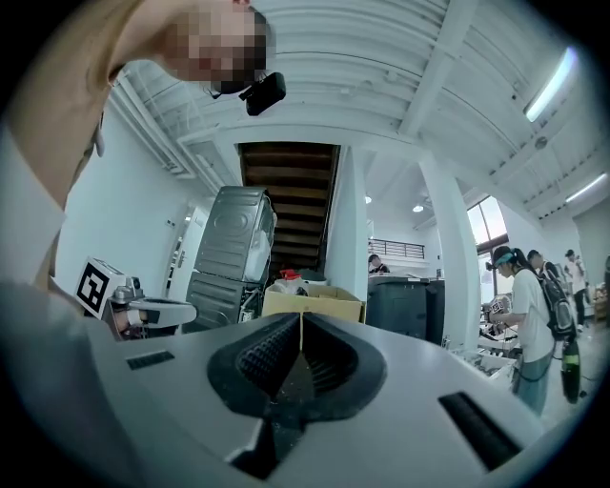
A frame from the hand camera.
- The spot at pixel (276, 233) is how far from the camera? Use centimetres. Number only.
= 265.0
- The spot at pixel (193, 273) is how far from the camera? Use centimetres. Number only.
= 101.9
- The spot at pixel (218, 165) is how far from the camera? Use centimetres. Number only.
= 196.9
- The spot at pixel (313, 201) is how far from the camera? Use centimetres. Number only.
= 213.6
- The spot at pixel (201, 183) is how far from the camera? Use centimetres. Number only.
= 220.9
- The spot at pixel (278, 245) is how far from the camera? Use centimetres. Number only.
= 279.1
